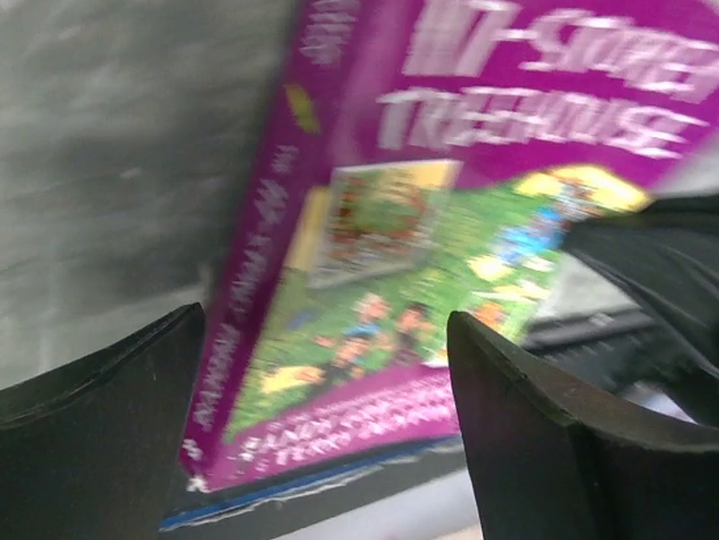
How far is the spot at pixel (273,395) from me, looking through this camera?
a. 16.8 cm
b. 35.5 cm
a.
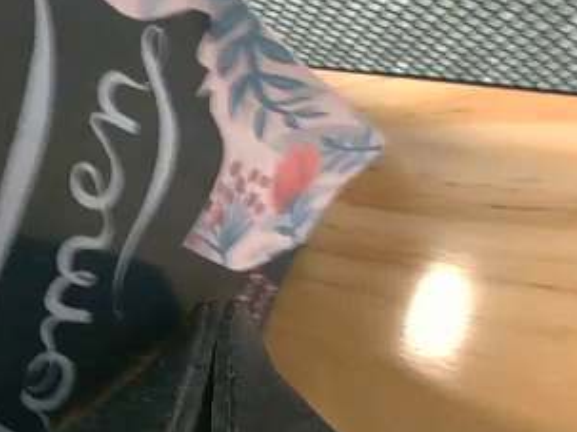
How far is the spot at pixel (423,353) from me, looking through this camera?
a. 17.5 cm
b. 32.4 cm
a.
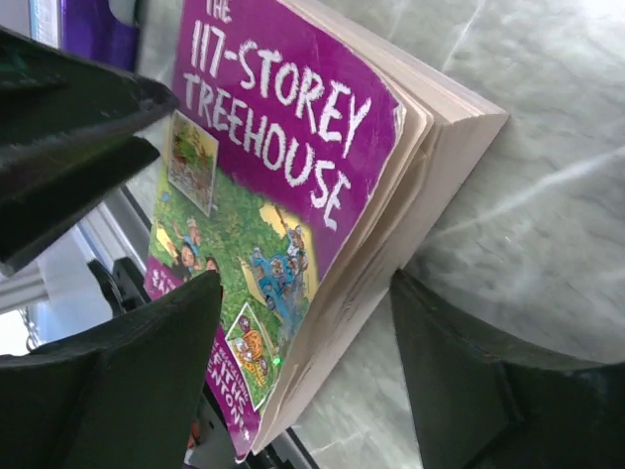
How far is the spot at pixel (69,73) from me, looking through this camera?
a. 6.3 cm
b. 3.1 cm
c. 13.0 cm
c.
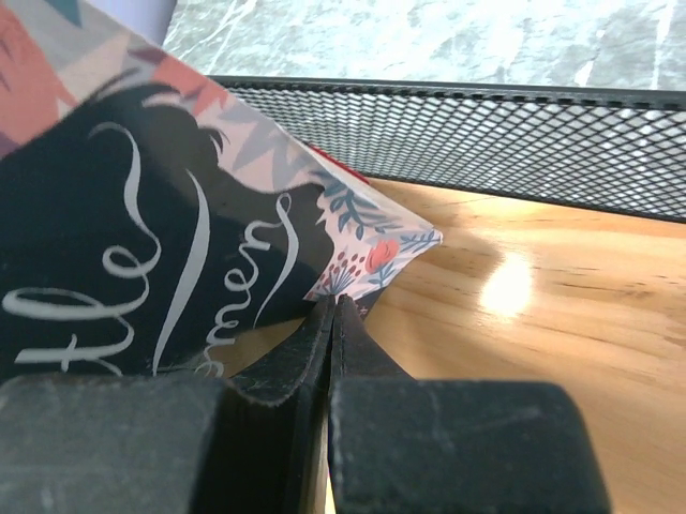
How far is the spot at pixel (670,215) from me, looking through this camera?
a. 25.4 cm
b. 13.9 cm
b.
